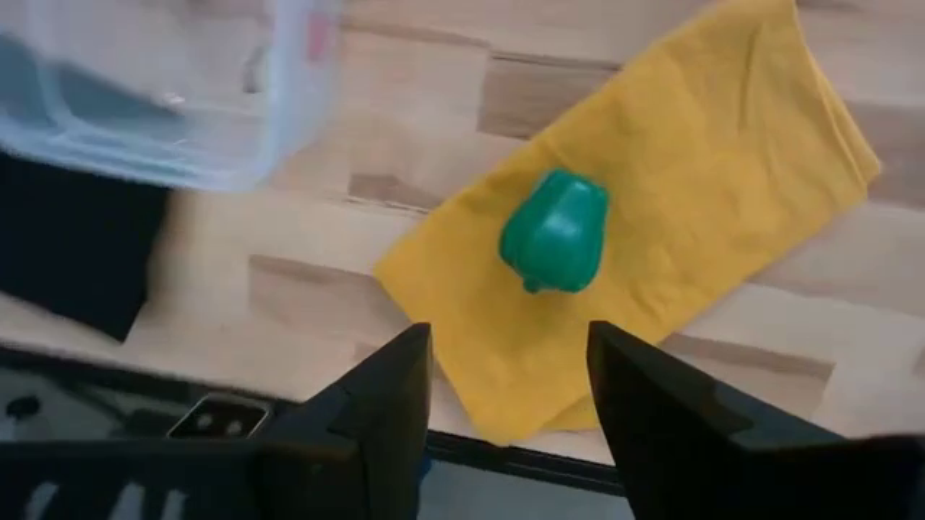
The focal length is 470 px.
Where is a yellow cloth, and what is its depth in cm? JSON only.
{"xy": [680, 188], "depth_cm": 22.5}
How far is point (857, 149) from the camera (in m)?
0.215
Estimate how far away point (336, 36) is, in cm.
23.4
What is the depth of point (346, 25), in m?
0.231
